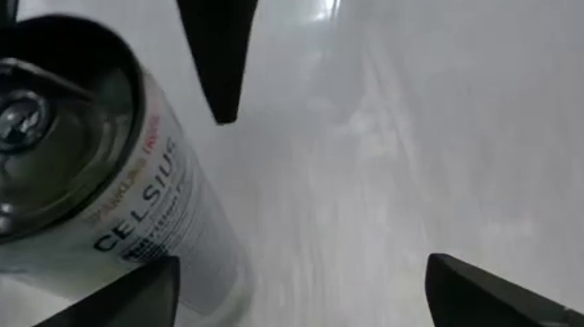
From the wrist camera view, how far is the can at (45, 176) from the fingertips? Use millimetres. 64mm.
